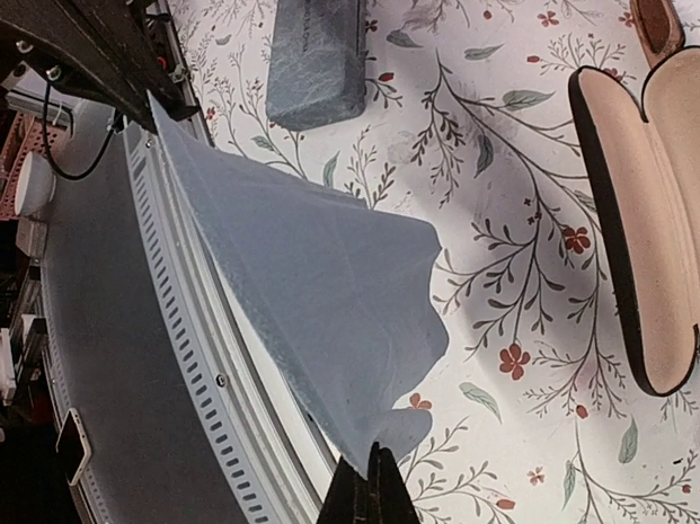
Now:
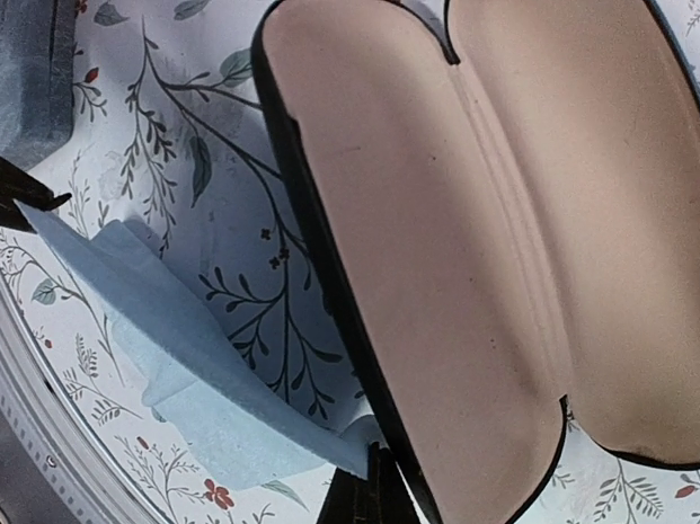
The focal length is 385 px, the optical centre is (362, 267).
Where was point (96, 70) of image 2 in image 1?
[391, 74]
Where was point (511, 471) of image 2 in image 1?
[672, 355]
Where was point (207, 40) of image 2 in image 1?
[492, 78]
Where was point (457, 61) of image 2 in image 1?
[647, 121]
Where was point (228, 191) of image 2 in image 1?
[504, 172]
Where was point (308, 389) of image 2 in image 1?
[536, 309]
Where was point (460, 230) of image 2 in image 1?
[649, 206]
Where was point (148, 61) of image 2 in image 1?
[443, 79]
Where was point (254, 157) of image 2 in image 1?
[525, 155]
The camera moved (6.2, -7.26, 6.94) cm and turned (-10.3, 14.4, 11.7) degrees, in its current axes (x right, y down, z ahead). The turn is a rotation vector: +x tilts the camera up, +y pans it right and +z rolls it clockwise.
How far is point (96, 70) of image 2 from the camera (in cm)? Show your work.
Match in image 1: (391, 74)
Lens distortion: too large to triangulate
Estimated depth: about 14.0 cm
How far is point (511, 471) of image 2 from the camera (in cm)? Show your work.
Match in image 1: (672, 355)
Lens distortion: too large to triangulate
Estimated depth: about 9.7 cm
